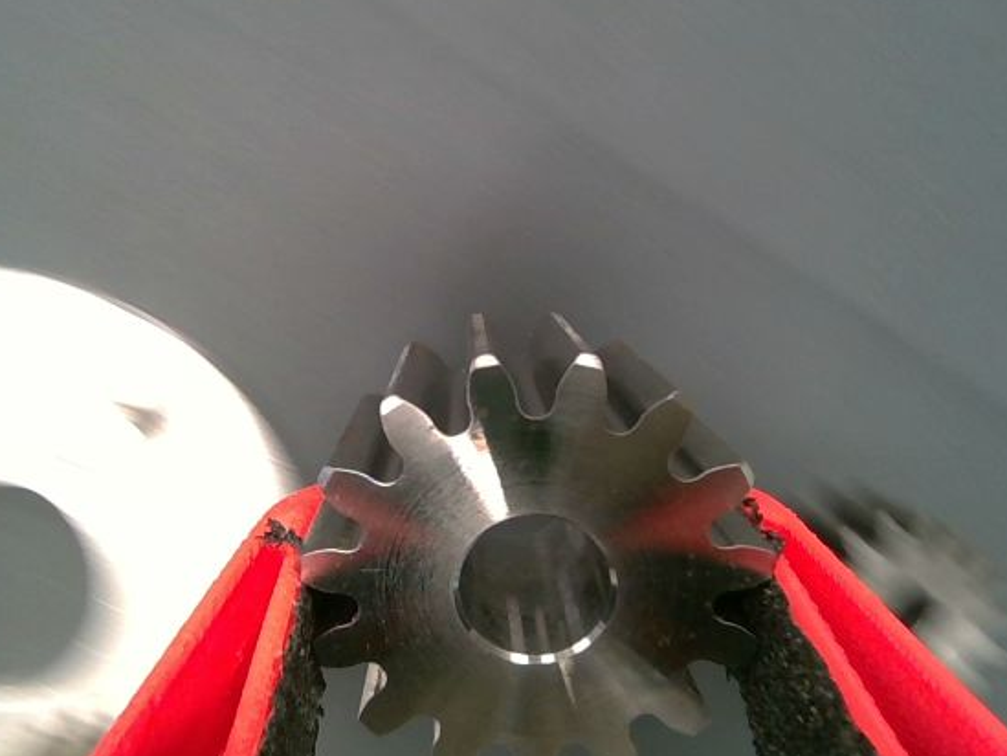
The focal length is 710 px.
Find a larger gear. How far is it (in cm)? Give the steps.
Pixel: (507, 633)
Edge pixels: (309, 542), (760, 542)
Apparent span = 760 - 309 = 451 px
True span ≈ 4.7 cm
Distance from the camera = focal length · true span / apparent span = 710 · 4.7 / 451 = 7.4 cm
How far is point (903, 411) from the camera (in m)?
0.184
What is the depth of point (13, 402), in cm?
15.4
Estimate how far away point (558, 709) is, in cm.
7.4
